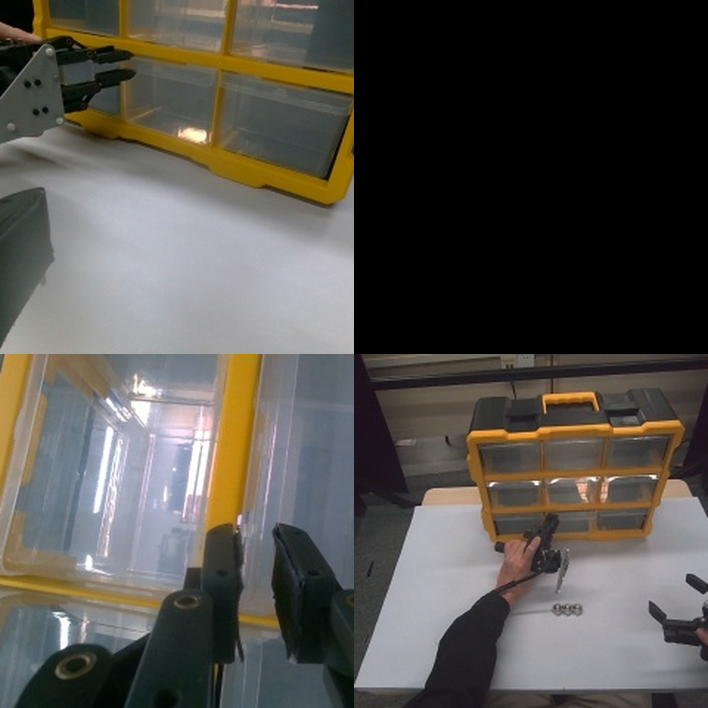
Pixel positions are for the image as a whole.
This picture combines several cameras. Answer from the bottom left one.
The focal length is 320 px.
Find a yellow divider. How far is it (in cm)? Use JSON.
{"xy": [235, 450], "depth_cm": 9.9}
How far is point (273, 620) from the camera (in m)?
0.09
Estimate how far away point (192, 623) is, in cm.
6.2
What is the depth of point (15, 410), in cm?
10.4
